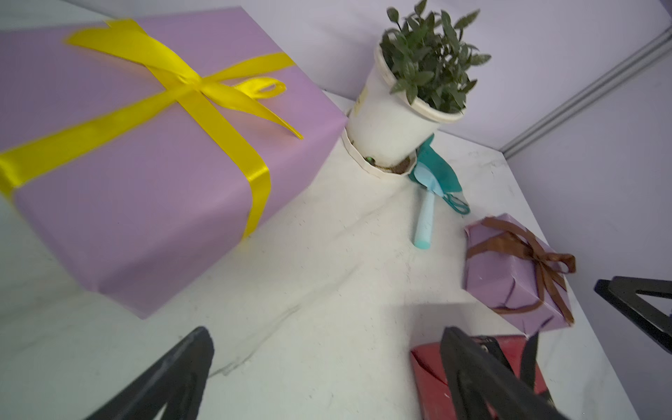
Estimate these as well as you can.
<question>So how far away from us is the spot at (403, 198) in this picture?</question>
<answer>43.9 centimetres</answer>
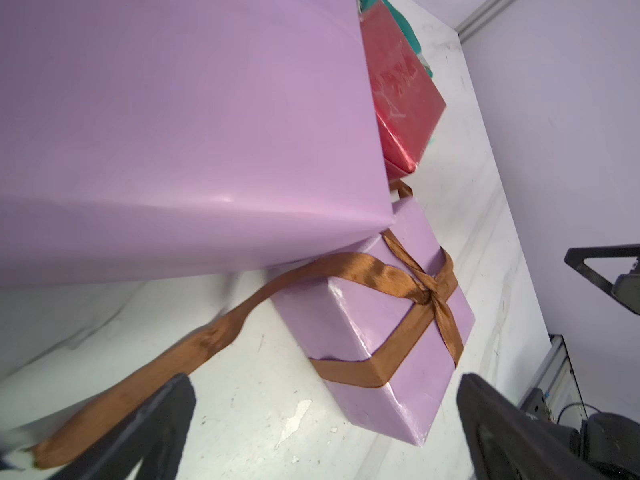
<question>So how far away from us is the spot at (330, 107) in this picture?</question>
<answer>12.3 centimetres</answer>
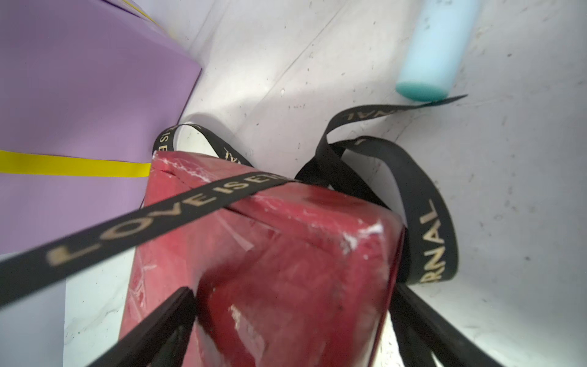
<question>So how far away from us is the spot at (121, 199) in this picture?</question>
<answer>24.7 centimetres</answer>
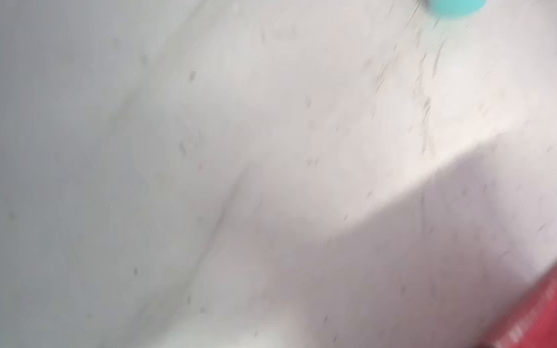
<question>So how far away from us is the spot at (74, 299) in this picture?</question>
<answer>13.8 centimetres</answer>
